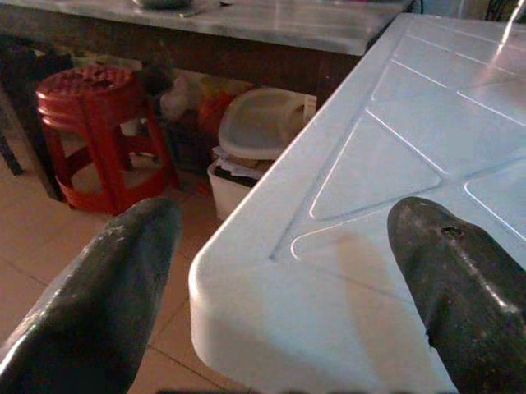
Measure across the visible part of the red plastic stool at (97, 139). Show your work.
Actual size: about 32.3 cm
Endpoints: (51, 156), (154, 119)
Size in pixels = sqrt((154 - 51)^2 + (156 - 119)^2) = 109 px
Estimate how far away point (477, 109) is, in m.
0.270
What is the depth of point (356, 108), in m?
0.256
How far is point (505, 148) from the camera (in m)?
0.220
